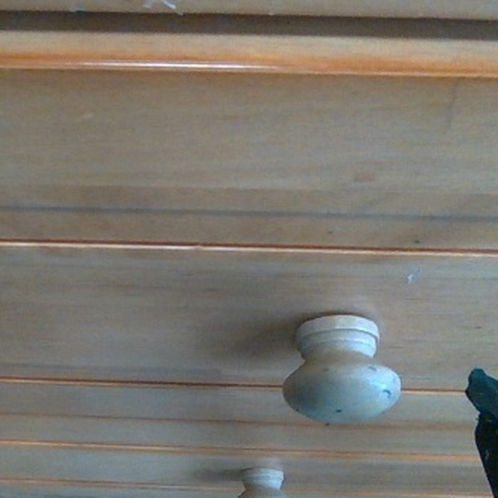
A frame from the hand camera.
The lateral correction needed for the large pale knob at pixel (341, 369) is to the right.
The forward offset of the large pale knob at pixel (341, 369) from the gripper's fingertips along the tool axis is 1.8 cm.
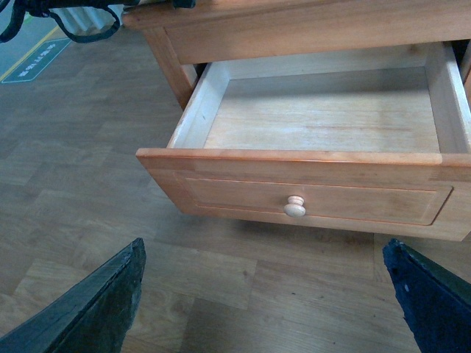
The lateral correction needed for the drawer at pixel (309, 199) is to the right.
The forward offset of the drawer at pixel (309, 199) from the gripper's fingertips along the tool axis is 20.2 cm.
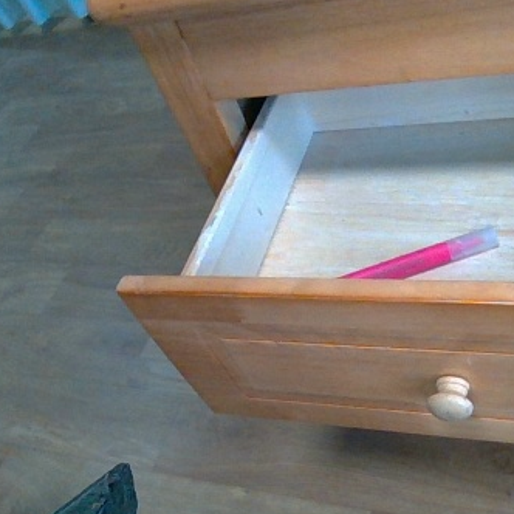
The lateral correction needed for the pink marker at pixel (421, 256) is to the right.
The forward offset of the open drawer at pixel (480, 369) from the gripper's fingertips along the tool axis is 19.7 cm.
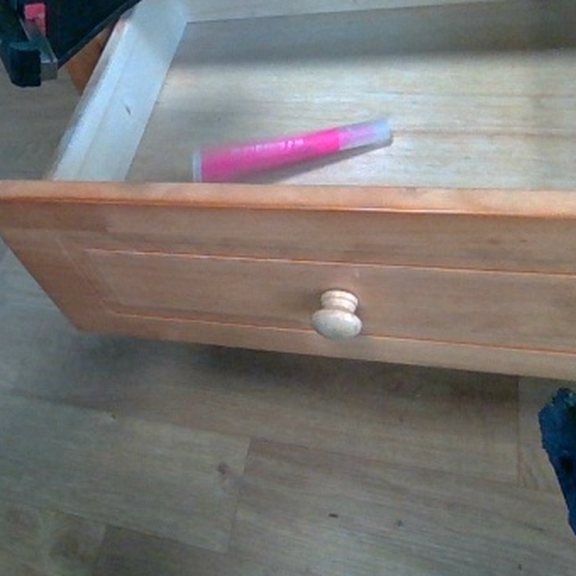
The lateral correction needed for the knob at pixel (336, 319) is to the right.
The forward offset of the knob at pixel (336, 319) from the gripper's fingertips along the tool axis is 18.8 cm.
